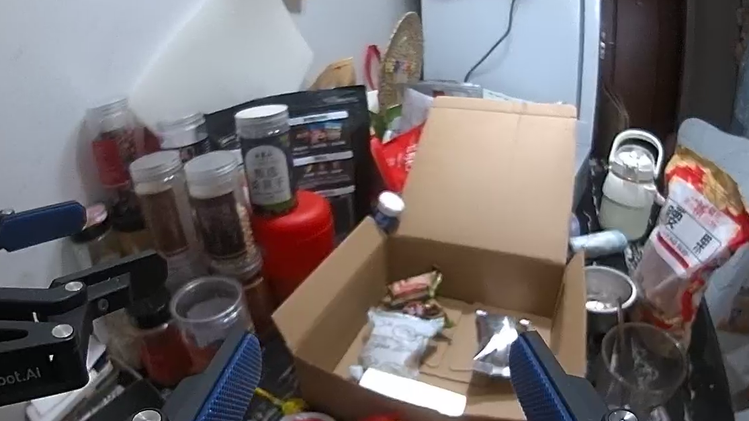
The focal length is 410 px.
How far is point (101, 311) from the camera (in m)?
0.121
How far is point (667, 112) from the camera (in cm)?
313.1
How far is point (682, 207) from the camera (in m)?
0.395
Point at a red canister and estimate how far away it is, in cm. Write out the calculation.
Position in the image: (294, 241)
Opposite edges: (263, 261), (333, 221)
Span in the image = √((333 - 263)² + (261 - 221)²) = 81 px
Physical span ≈ 9.7 cm
Distance = focal length · physical span / span in the image = 410 · 9.7 / 81 = 49.1 cm
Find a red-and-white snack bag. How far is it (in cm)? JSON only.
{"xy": [705, 220], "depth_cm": 36.5}
